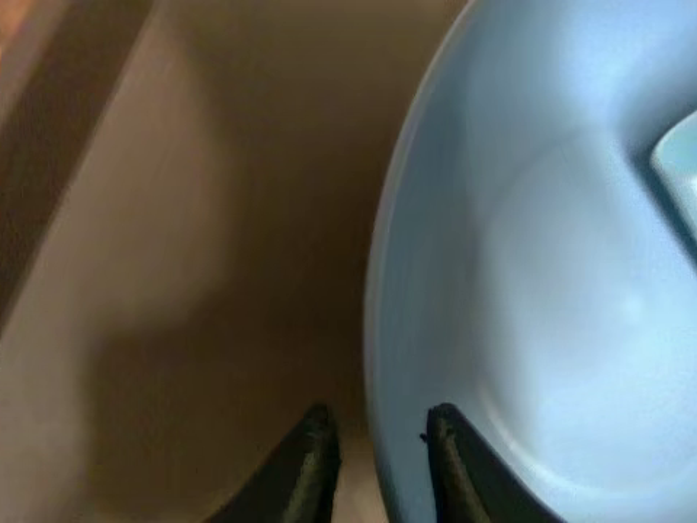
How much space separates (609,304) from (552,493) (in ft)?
0.177

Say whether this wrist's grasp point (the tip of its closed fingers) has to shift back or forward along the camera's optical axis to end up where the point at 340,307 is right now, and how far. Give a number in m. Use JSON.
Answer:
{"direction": "forward", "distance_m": 0.027}

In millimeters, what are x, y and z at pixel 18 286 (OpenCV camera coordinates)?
(-66, 5, 98)

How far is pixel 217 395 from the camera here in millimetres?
110

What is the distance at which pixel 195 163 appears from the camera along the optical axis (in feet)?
0.370

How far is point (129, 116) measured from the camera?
10.9 cm

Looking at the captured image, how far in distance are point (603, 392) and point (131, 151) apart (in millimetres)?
136

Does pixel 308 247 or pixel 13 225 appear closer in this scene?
pixel 13 225

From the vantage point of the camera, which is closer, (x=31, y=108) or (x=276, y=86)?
(x=31, y=108)

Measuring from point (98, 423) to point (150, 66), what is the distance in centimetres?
8.0

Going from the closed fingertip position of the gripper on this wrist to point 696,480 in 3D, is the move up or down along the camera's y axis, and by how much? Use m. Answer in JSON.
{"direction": "down", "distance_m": 0.031}

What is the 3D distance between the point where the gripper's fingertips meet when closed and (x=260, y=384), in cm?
3.2

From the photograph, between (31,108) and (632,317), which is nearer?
(31,108)

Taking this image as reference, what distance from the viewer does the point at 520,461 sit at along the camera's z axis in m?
0.120

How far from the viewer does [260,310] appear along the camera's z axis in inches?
4.52

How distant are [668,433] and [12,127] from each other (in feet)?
0.597

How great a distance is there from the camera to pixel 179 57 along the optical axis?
113 millimetres

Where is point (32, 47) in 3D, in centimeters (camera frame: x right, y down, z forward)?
(-6.4, -4.3, 9.9)

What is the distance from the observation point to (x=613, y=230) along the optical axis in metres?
0.127

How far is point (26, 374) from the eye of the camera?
0.321 feet

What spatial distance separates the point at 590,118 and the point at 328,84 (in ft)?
0.230

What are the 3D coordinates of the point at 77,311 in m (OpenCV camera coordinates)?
(-0.057, 0.011, 0.102)

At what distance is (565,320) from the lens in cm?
12.5

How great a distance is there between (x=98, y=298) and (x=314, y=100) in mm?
70

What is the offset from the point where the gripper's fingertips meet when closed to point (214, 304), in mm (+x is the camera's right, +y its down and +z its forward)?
(-36, -24, 16)
